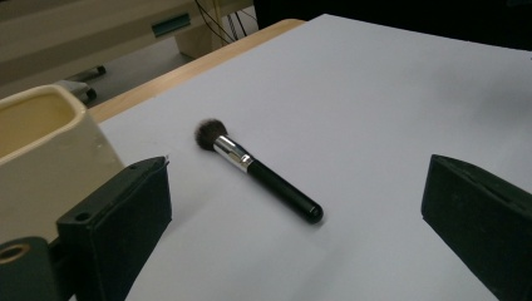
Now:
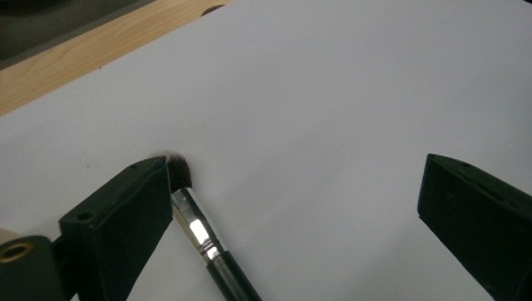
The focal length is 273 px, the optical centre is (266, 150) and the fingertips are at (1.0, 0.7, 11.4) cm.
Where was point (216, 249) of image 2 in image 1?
[249, 157]
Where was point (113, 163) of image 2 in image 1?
[172, 139]
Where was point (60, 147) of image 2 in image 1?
[134, 137]
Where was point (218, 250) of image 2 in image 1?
[251, 158]
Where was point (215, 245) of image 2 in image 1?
[247, 155]
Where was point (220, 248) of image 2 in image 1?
[251, 157]
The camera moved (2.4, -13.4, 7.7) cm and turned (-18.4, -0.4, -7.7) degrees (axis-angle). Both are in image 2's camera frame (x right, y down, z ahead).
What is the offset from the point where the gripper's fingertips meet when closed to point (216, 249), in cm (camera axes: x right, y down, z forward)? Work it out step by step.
Same point in image 1: (249, 157)
Lens distortion: small
Without the rotation = (249, 157) rotated by (18.4, 0.4, 7.7) degrees = (255, 65)
Disparity in y = 65 − 249 = -184 px
Pixels from centre = 65 − 150 = -85 px
Depth = (focal length × move down − pixels from centre × move ahead) ÷ disparity = (273 × (-13.4) − (-85) × 7.7) ÷ (-184) = (-3658.2 − (-654.5)) ÷ (-184) = -3003.7 ÷ (-184) = 16.3 cm
Right of the camera = (x − centre x) × depth ÷ focal length = (216 − 266) × 16.3 ÷ 273 = -3.0 cm
Down from the camera = (y − centre y) × depth ÷ focal length = (249 − 150) × 16.3 ÷ 273 = 5.9 cm
From the fingertips = (right, down, depth) − fingertips = (-3.0, 5.9, 16.3) − (1.0, 0.7, 11.4) = (-4.0, 5.2, 4.9) cm
Between the fingers? no
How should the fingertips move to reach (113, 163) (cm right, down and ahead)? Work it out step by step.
Same point in image 1: (172, 139)
Lens distortion: small
Without the rotation = (172, 139) rotated by (18.4, 0.4, 7.7) degrees = (176, 33)
Disparity in y = 33 − 163 = -130 px
Pixels from centre = 33 − 150 = -117 px
Depth = (focal length × move down − pixels from centre × move ahead) ÷ disparity = (273 × (-13.4) − (-117) × 7.7) ÷ (-130) = (-3658.2 − (-900.9)) ÷ (-130) = -2757.3 ÷ (-130) = 21.2 cm
Right of the camera = (x − centre x) × depth ÷ focal length = (113 − 266) × 21.2 ÷ 273 = -11.9 cm
Down from the camera = (y − centre y) × depth ÷ focal length = (163 − 150) × 21.2 ÷ 273 = 1.0 cm
From the fingertips = (right, down, depth) − fingertips = (-11.9, 1.0, 21.2) − (1.0, 0.7, 11.4) = (-12.9, 0.3, 9.8) cm
Between the fingers? no
